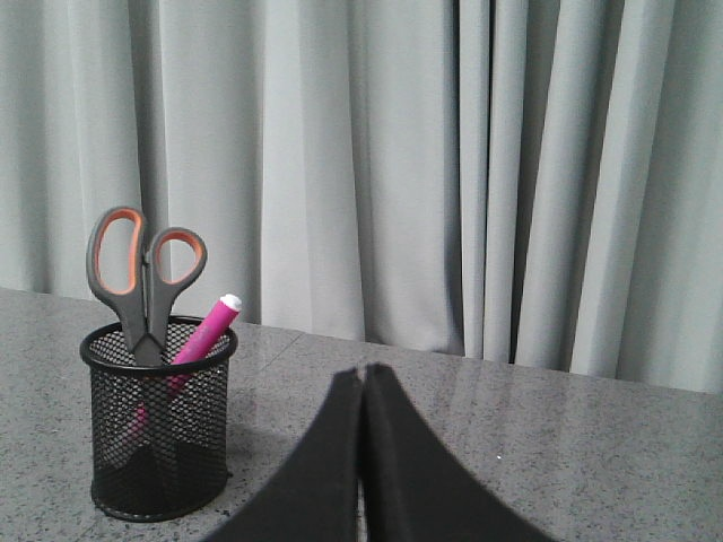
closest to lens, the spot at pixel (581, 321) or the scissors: the scissors
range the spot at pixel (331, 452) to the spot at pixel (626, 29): 569 mm
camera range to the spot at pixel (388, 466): 76 mm
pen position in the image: (208, 329)
